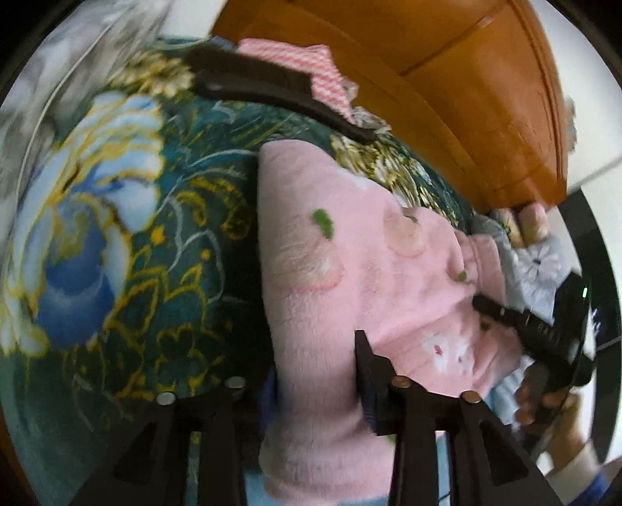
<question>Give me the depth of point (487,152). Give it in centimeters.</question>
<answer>56.3</answer>
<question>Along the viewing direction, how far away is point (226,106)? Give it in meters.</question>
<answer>0.178</answer>
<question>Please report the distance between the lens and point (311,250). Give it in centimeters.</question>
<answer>11.1</answer>
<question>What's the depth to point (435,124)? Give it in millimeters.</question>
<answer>497</answer>
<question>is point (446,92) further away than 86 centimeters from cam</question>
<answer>no</answer>
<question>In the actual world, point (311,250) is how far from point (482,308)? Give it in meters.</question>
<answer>0.228</answer>
